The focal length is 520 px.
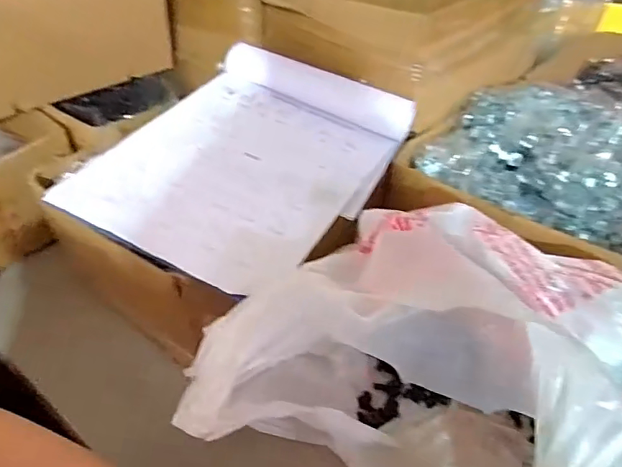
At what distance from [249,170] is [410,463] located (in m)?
0.296

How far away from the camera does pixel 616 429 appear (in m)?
0.252

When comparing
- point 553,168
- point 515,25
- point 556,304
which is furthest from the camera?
point 515,25

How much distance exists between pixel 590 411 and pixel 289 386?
244 mm

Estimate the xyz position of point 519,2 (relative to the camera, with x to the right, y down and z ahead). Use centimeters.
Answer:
(25.6, -28.2, 67.2)

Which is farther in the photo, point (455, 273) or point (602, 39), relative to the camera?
point (602, 39)

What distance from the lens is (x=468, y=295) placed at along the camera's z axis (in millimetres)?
315

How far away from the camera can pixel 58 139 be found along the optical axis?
582 mm

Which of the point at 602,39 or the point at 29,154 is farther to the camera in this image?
the point at 602,39

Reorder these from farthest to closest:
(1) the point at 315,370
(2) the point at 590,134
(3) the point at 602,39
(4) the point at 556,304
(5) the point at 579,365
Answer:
(3) the point at 602,39
(2) the point at 590,134
(1) the point at 315,370
(4) the point at 556,304
(5) the point at 579,365

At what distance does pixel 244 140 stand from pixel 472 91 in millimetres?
301

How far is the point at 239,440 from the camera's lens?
47.3 cm

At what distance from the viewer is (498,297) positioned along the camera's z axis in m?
0.309

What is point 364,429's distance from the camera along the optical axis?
39.5cm

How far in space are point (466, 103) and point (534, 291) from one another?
30.8 cm

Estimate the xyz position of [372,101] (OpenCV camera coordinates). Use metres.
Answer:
(0.066, -0.142, 0.585)

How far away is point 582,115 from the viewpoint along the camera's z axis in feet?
2.073

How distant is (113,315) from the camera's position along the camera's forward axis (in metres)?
0.490

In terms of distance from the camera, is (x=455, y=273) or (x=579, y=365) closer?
(x=579, y=365)

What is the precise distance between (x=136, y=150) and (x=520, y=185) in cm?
37.7

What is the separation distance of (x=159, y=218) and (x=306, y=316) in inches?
6.74

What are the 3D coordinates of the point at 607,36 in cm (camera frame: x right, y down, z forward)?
(51.6, -34.0, 94.9)

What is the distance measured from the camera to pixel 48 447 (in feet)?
0.986
